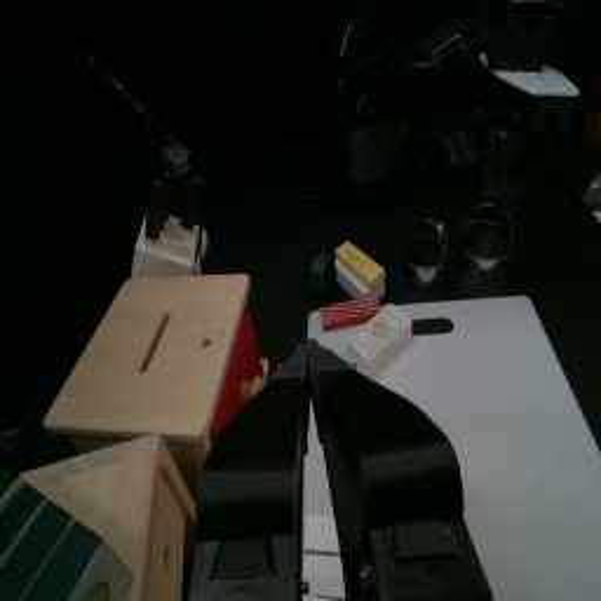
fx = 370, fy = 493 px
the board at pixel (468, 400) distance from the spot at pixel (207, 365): 264 millimetres
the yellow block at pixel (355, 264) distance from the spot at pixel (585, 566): 311 millimetres
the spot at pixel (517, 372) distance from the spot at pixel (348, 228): 293 millimetres
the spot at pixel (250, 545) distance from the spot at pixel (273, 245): 536 millimetres
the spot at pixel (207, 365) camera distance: 315 millimetres
